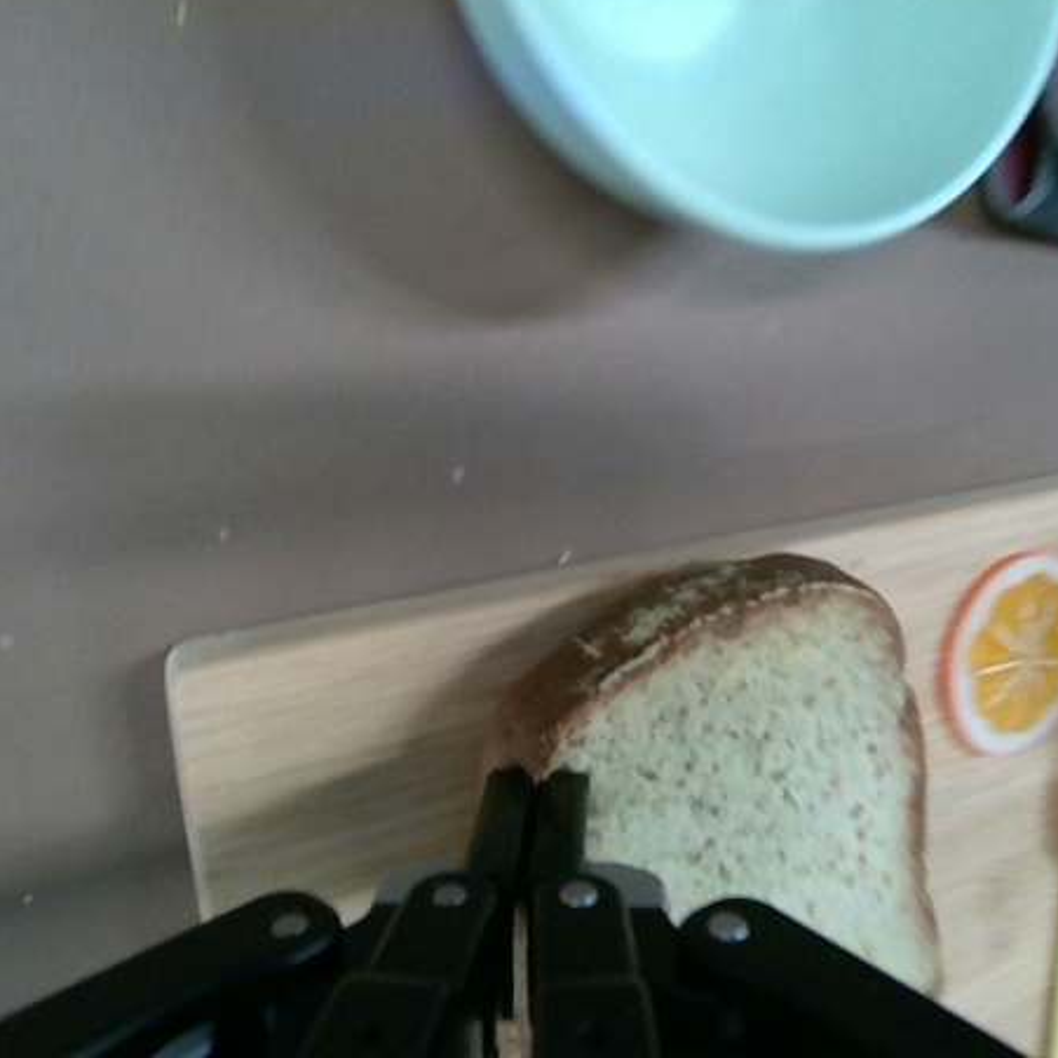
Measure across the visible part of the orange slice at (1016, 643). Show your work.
Real span ≈ 5.7 cm
Edges: (989, 753), (1039, 555)
Span in the image = sqrt((1039 - 989)^2 + (753 - 555)^2) = 204 px
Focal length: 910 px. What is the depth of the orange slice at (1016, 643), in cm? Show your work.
Depth = focal length * real span / span in the image = 910 * 5.7 / 204 = 25.4 cm
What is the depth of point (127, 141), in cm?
15.1
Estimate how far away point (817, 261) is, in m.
0.22
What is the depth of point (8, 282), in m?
0.15
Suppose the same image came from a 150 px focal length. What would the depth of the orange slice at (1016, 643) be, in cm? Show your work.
Depth = focal length * real span / span in the image = 150 * 5.7 / 204 = 4.2 cm
